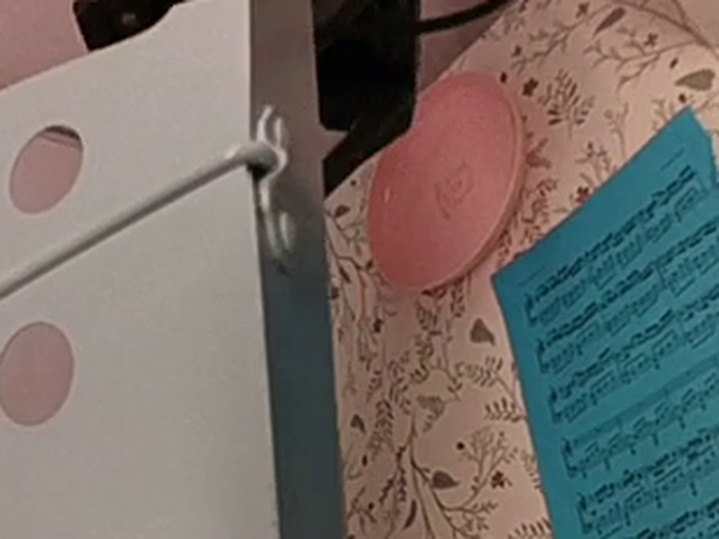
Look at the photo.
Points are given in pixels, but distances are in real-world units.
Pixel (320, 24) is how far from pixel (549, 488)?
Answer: Approx. 37.3 centimetres
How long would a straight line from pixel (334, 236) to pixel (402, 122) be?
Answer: Approx. 51.2 centimetres
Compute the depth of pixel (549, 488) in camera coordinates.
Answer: Approx. 51.1 centimetres
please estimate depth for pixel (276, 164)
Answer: Approx. 13.2 centimetres
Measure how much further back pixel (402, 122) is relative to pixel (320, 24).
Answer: Approx. 9.0 centimetres
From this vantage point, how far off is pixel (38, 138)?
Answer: Approx. 15.6 centimetres
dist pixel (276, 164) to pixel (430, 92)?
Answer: Approx. 60.5 centimetres
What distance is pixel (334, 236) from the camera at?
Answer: Approx. 84.8 centimetres
